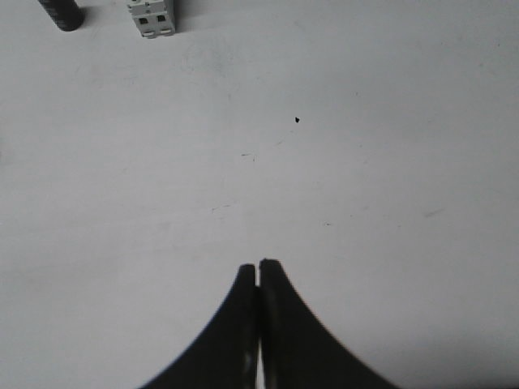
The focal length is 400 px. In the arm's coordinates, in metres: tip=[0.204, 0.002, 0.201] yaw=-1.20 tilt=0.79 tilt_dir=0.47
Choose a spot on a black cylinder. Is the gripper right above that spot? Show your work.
Black cylinder: at (66, 12)
Spot straight below the gripper: (292, 337)
Gap right in the image ≈ -0.209 m
Gap up in the image ≈ 0.304 m
Image right, in the arm's axes = (cos(yaw), sin(yaw)) = (cos(-1.20), sin(-1.20)) = (0.362, -0.932)
Image up, in the arm's axes = (-sin(yaw), cos(yaw)) = (0.932, 0.362)
Move = gap right * image right + gap up * image up = -0.209 * (0.362, -0.932) + 0.304 * (0.932, 0.362) = (0.208, 0.305) m
Target = tip + move = (0.204, 0.002) + (0.208, 0.305) = (0.412, 0.307) m
Length of the move = sqrt(0.208^2 + 0.305^2) = 0.369 m
Lined up (within 0.02 m)? 0.369 >= 0.02, so no
